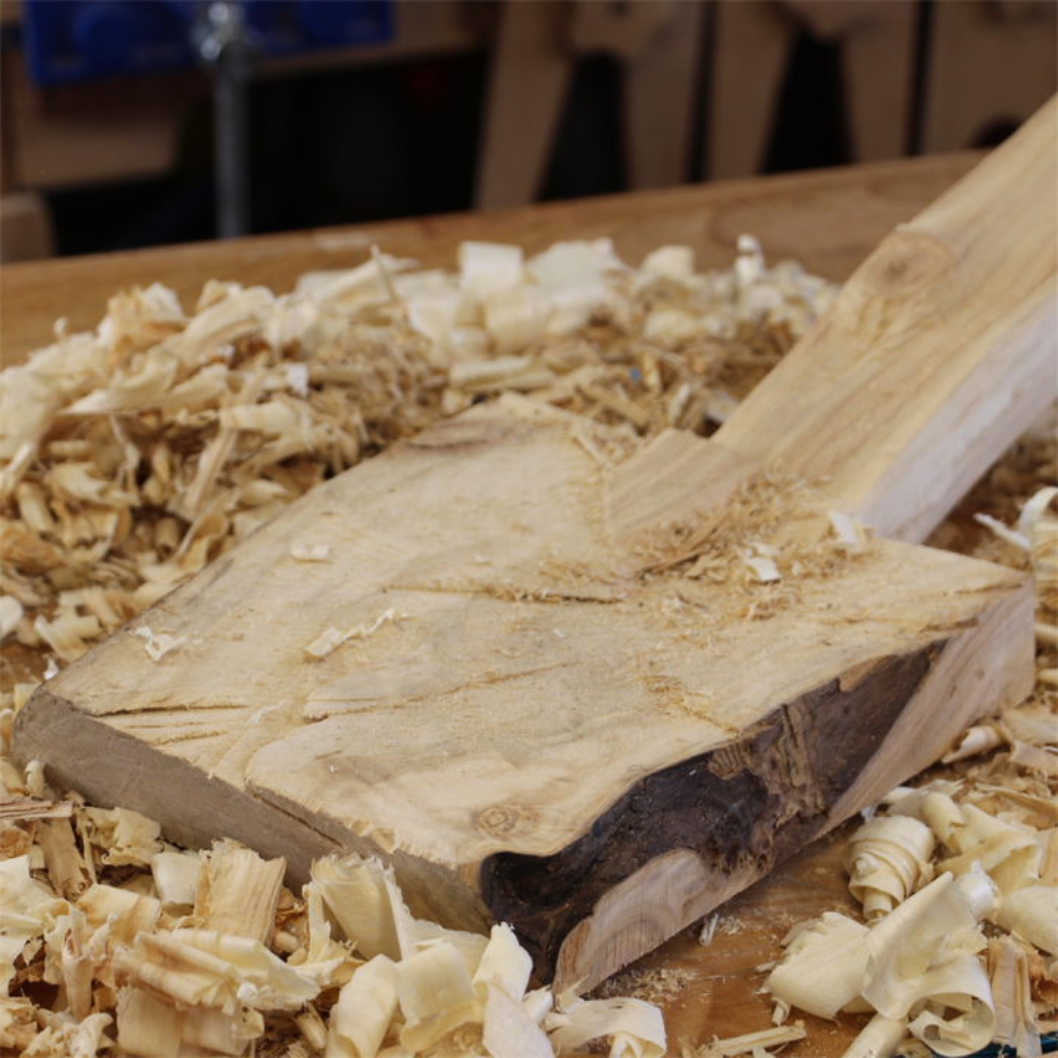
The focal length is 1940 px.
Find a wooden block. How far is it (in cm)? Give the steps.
Location: (557, 669)
Opposite edges: (21, 757), (1027, 595)
Apparent size = sqrt((1027 - 21)**2 + (757 - 595)**2) = 1019 px
Actual size ~ 23.0 cm
Depth = focal length * actual size / apparent size = 1940 * 23.0 / 1019 = 43.8 cm
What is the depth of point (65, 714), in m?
0.431
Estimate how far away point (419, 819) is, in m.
0.394
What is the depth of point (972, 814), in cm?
45.0
